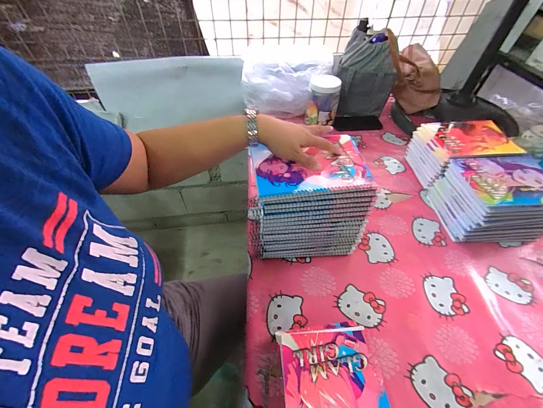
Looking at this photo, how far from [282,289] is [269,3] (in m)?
0.885

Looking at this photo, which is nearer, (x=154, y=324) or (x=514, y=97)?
(x=154, y=324)

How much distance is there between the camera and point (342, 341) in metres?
0.414

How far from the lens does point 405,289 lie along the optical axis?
0.509 meters

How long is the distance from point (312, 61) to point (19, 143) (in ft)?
2.827

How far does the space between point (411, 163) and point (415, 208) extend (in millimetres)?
161

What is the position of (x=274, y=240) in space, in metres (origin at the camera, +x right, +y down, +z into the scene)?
(0.006, 0.070, 0.491)

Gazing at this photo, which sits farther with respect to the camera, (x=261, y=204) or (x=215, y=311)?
(x=215, y=311)

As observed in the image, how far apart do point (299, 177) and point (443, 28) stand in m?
0.962

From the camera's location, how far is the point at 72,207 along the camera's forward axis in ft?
0.743

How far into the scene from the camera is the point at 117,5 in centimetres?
80.2

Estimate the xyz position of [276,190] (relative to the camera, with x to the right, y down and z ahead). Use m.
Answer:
(0.009, -0.023, 0.413)

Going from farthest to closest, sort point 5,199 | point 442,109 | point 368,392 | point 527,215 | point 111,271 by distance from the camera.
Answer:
point 442,109, point 527,215, point 368,392, point 111,271, point 5,199

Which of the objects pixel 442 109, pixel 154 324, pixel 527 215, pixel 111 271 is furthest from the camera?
pixel 442 109

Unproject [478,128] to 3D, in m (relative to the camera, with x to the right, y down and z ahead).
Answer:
(0.555, -0.201, 0.678)

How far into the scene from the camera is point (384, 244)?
574 mm

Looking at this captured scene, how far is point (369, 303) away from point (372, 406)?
6.63 inches

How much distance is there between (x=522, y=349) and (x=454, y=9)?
1.053m

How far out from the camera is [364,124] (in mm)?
926

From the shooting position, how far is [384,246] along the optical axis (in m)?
0.572

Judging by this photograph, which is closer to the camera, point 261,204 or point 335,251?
point 261,204

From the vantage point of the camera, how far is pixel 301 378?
1.245ft

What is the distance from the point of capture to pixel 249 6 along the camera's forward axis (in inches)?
32.02
